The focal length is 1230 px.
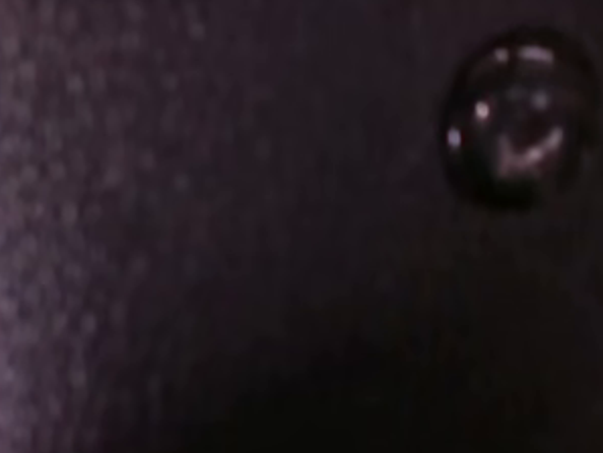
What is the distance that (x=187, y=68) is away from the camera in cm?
6.9

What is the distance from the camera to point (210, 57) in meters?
0.069

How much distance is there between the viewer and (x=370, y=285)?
0.238 feet

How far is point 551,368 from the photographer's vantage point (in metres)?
0.075

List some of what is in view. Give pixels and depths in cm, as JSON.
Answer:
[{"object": "case", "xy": [240, 214], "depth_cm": 7.1}]

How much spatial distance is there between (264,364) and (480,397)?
13mm

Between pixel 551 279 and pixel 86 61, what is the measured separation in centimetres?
3.0

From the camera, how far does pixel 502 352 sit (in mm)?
74

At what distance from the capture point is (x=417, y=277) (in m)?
0.073

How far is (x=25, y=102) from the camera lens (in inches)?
2.69

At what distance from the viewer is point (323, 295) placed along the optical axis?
72 millimetres

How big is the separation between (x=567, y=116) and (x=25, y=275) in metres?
0.032

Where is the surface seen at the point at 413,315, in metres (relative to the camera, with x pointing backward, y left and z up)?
(-0.073, -0.007, -0.005)

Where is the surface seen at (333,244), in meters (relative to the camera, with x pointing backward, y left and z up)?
(-0.072, -0.002, -0.001)
